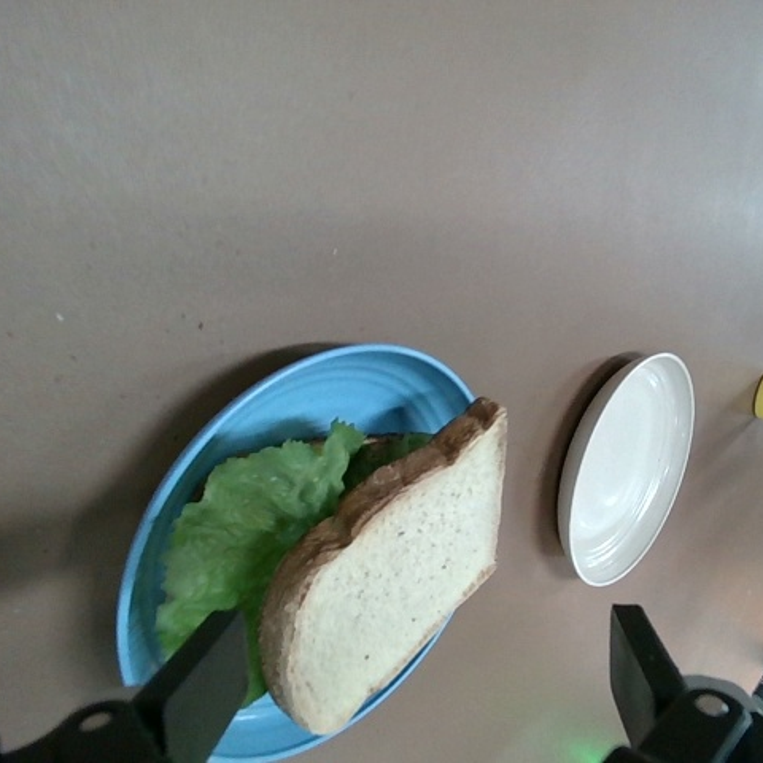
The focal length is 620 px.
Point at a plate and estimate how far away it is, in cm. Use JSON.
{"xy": [627, 460], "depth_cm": 53.9}
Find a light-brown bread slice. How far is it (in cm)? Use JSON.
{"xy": [372, 580], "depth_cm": 23.6}
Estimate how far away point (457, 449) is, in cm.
25.7
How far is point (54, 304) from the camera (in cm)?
19.8
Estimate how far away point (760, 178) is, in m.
0.63
